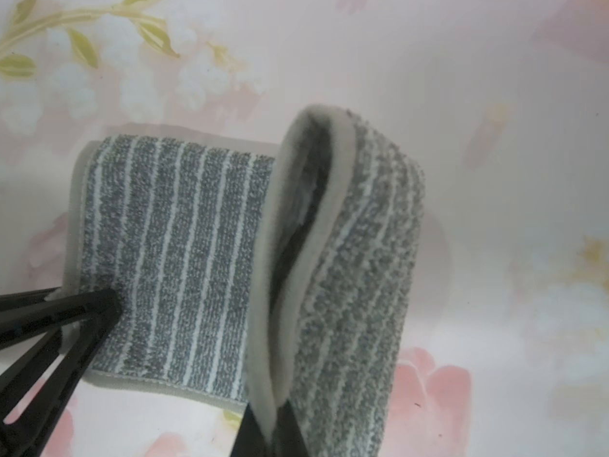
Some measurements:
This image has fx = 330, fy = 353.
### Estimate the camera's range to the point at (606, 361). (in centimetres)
Roughly 18.7 cm

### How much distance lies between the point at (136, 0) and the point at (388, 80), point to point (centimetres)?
Roughly 15.2 cm

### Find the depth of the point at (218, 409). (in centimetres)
Roughly 17.3 cm

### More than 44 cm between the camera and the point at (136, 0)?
No

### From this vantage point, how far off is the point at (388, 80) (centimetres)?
Roughly 18.8 cm

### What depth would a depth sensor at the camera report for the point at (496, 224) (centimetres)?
Roughly 18.8 cm

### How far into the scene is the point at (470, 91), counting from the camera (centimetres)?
Roughly 19.1 cm

